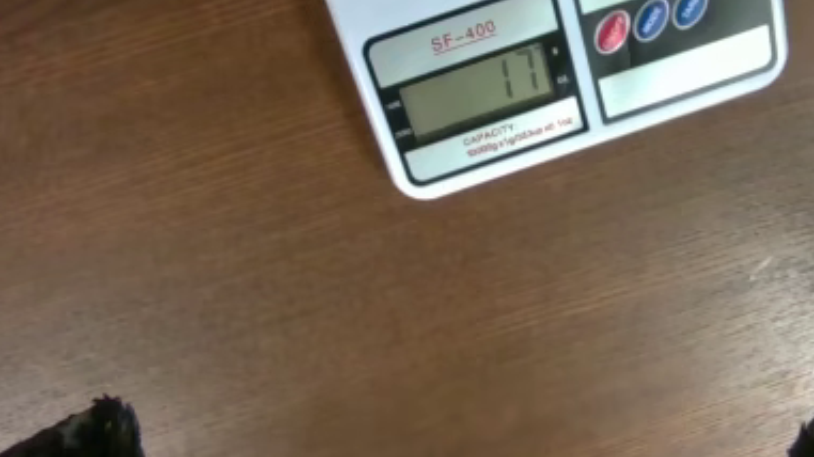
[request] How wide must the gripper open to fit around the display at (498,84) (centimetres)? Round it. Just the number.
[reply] 2
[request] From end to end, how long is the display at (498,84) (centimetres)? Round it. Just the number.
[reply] 5
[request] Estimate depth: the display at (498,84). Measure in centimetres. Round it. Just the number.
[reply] 24
